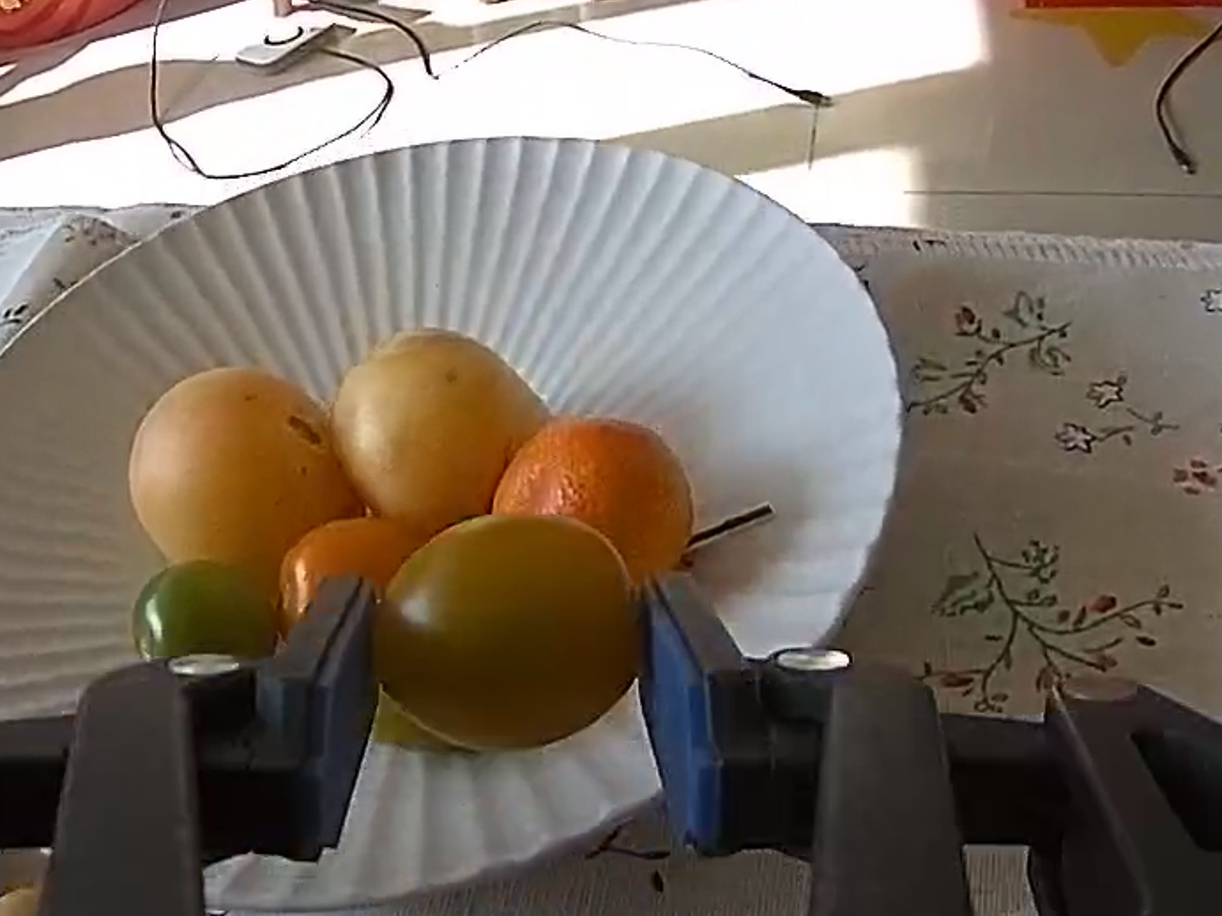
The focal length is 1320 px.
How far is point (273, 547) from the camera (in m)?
0.245
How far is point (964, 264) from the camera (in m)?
0.320
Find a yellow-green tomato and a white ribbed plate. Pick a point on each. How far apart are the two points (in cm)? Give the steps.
Yellow-green tomato: at (510, 635), depth: about 13.5 cm
White ribbed plate: at (656, 292), depth: about 29.5 cm
Offset across the image: about 5.0 cm
Depth offset = 29.5 - 13.5 = 16.0 cm
Total distance = sqrt(offset across the image^2 + depth offset^2) = sqrt(5.0^2 + 16.0^2) = 16.8 cm
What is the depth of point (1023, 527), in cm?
25.3
